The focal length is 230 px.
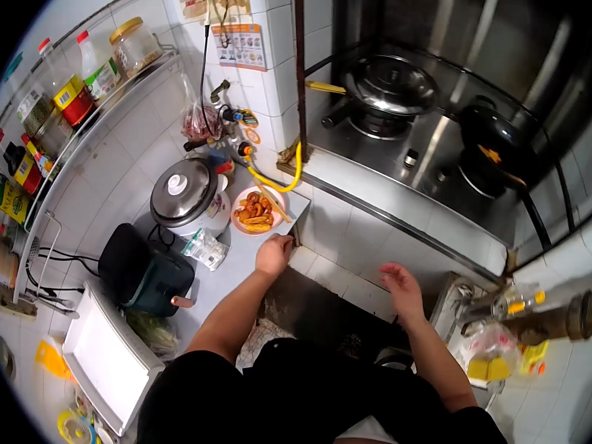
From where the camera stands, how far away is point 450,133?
2.099 feet

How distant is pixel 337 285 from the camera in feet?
4.33

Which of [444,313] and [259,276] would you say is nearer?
[259,276]

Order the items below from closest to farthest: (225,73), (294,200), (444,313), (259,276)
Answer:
1. (259,276)
2. (225,73)
3. (444,313)
4. (294,200)

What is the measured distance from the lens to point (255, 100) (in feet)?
1.86

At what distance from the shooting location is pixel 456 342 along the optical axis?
1.799 feet

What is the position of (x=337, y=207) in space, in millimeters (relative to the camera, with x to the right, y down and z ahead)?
(150, -53, 812)

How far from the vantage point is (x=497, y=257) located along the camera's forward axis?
1.753ft

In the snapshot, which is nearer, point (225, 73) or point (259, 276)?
point (259, 276)

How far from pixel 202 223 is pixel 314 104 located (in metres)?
0.53

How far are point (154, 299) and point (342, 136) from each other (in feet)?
3.06

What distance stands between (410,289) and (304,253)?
1072mm

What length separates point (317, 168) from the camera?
741 millimetres

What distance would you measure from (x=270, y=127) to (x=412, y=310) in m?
0.60

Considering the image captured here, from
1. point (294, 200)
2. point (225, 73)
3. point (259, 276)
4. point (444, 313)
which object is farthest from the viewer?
point (294, 200)

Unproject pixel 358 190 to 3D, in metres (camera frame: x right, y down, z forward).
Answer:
(0.197, -0.102, 0.704)

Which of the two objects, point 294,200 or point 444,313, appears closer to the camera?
point 444,313

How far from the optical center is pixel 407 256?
82.3 cm

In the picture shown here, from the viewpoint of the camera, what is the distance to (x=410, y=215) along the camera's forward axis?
64.9 centimetres

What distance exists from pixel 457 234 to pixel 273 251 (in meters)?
0.57

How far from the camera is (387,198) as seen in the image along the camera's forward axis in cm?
68.0

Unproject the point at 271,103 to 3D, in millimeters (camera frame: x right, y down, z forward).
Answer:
(-73, -318, 555)

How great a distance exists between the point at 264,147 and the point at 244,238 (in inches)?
12.81
